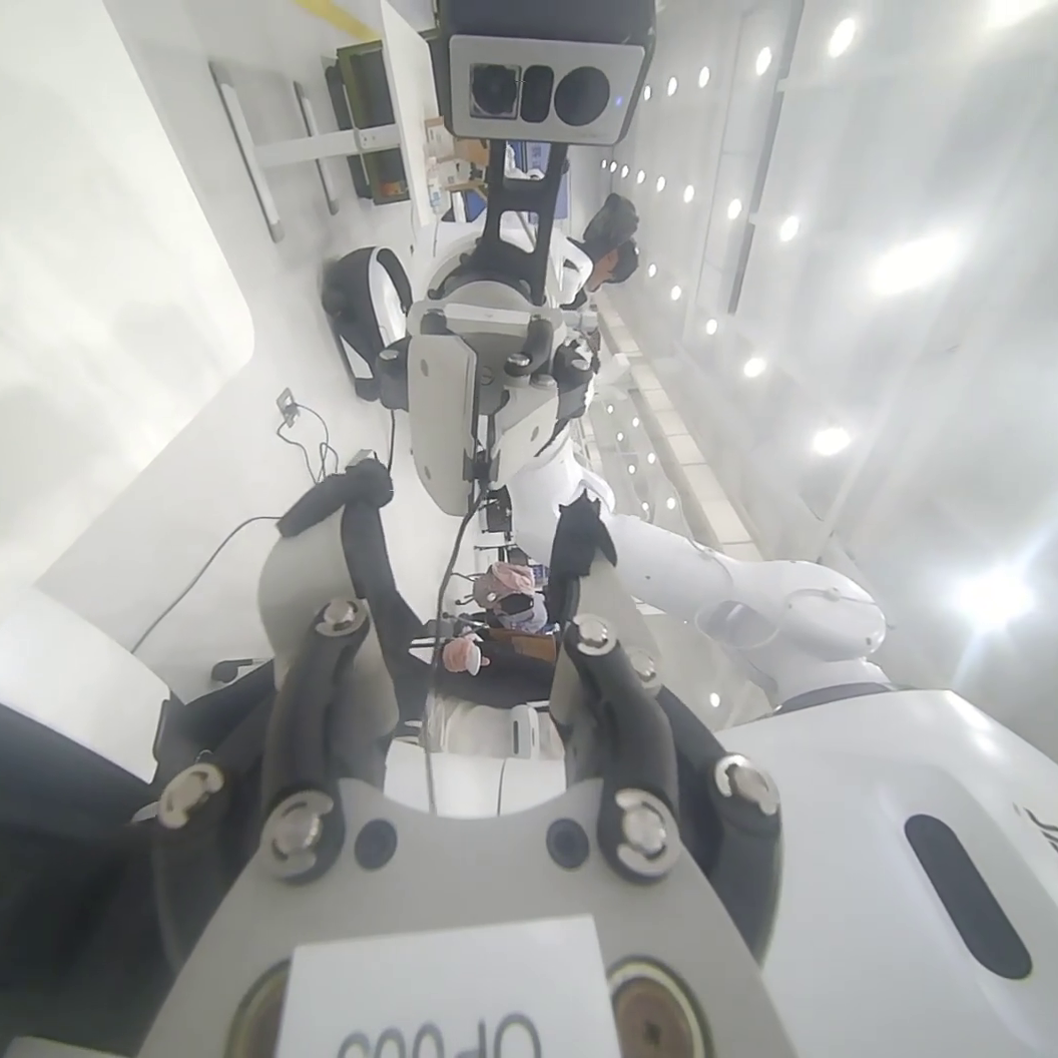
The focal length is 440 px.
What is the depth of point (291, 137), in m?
1.87
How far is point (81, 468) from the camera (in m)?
0.30
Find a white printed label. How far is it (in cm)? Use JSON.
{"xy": [447, 993], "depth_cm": 4.6}
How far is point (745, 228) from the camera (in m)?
4.99
